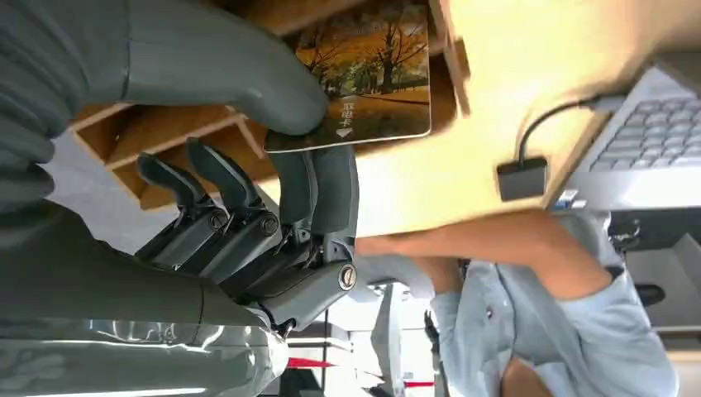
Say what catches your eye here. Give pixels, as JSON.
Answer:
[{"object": "card", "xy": [372, 74]}, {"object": "box", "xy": [164, 131]}]

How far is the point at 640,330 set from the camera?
442 mm

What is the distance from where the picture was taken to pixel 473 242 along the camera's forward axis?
0.489m

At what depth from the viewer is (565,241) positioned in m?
0.456
